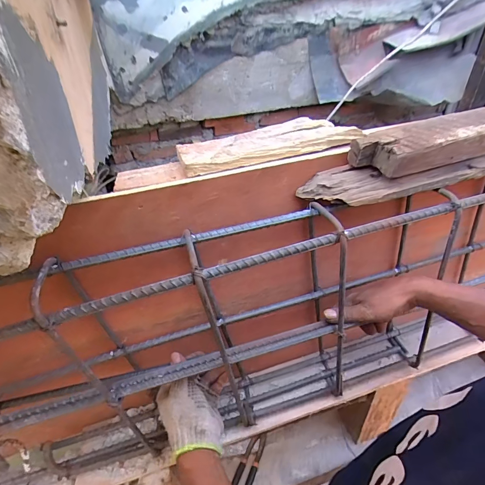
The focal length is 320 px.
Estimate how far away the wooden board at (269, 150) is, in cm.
41.4
